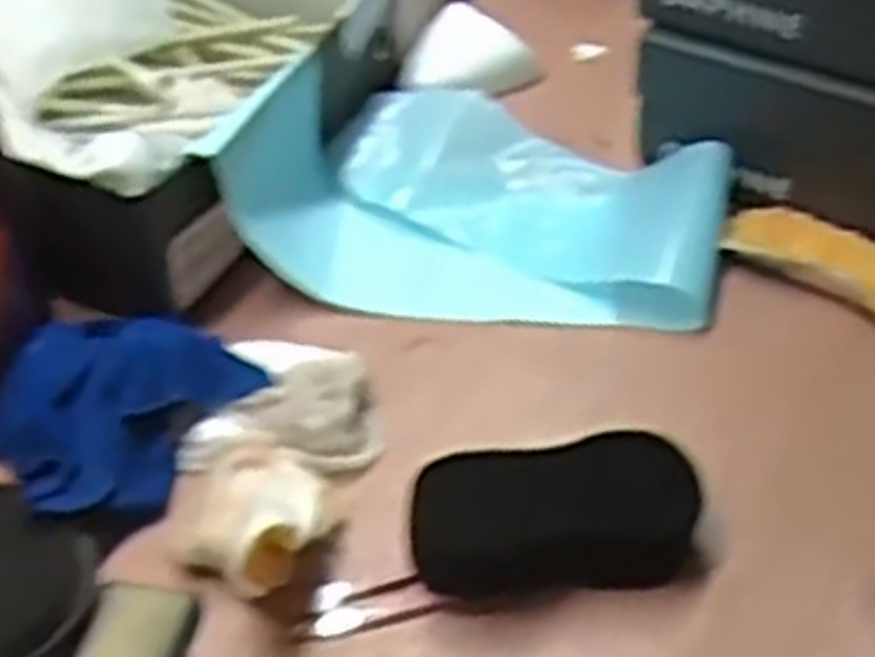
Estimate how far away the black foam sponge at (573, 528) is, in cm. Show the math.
Edge pixels: (409, 529), (703, 502)
Actual size ≈ 13.2 cm
Size in the image = √((703 − 409)² + (529 − 502)²) = 295 px
Focal length ≈ 1430 px
Distance from the camera = focal length × actual size / size in the image = 1430 × 13.2 / 295 = 64.0 cm
